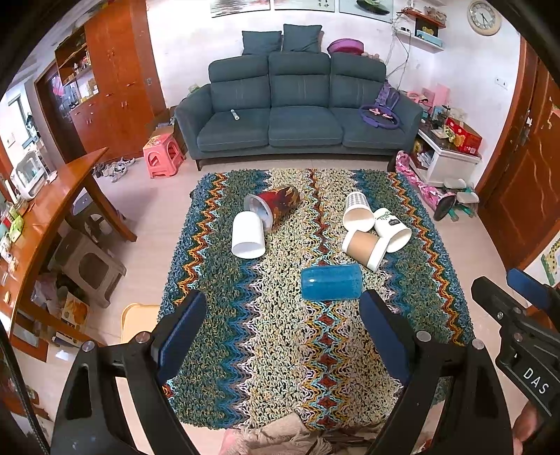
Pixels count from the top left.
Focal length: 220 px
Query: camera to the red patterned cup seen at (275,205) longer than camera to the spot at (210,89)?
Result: no
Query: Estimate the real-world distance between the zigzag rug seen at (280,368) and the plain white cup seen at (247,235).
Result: about 249 mm
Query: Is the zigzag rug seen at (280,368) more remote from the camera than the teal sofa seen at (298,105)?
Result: no
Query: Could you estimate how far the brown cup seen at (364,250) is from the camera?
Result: about 380 mm
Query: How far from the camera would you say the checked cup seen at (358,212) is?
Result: about 433 mm
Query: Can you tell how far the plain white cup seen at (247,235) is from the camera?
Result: about 411 mm
